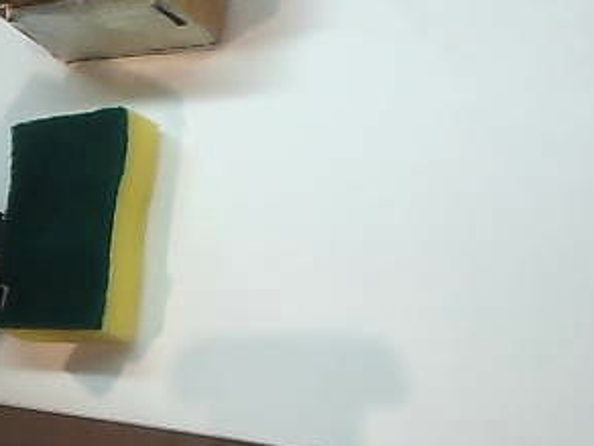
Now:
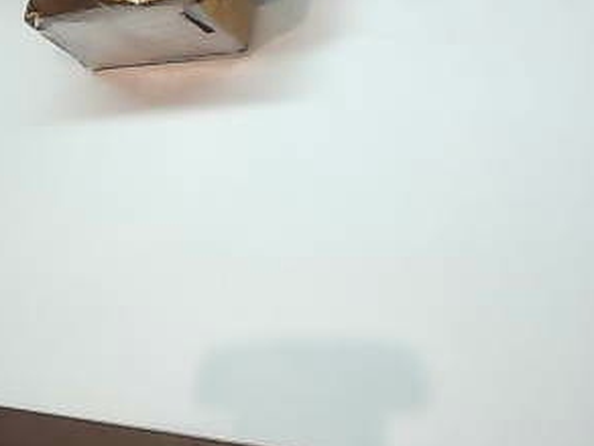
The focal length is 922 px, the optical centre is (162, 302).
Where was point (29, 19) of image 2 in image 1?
[0, 10]
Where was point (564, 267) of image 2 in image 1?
[532, 259]
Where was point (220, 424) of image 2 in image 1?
[193, 417]
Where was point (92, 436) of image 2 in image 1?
[69, 431]
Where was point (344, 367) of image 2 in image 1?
[316, 359]
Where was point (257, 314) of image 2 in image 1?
[229, 307]
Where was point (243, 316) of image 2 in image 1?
[215, 309]
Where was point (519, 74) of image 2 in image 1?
[489, 67]
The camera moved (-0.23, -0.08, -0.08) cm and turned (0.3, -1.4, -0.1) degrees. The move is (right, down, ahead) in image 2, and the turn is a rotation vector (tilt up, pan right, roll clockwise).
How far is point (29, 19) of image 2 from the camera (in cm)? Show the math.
In image 1: (0, 10)
Lens distortion: small
With the camera's turn undone = (0, 10) rotated by (-0.3, 1.4, 0.1) degrees = (24, 16)
Shift in x = 24 - 29 = -5 px, too small to triangulate
Estimated depth ≈ 44.2 cm
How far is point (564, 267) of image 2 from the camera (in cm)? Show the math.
In image 1: (532, 259)
Lens distortion: small
With the camera's turn undone = (532, 259) rotated by (-0.3, 1.4, 0.1) degrees = (558, 264)
Shift in x = 558 - 564 = -6 px, too small to triangulate
Estimated depth ≈ 32.4 cm
